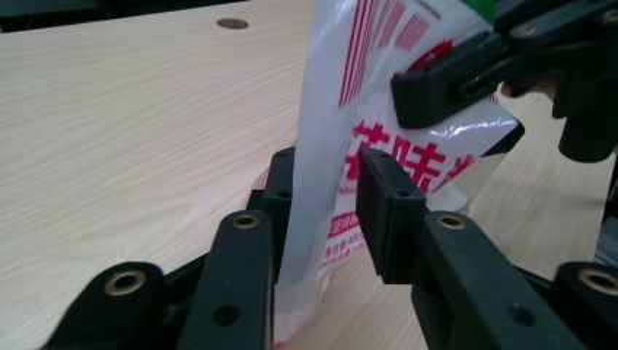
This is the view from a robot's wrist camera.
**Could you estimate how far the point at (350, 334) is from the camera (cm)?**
17.8 centimetres from the camera.

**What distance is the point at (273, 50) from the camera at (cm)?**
44.2 centimetres from the camera.

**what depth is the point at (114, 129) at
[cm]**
Its depth is about 27.5 centimetres.

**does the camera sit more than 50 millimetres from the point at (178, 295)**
Yes

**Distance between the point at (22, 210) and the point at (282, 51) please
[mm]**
Around 343 millimetres, point to point.

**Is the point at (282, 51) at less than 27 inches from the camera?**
Yes

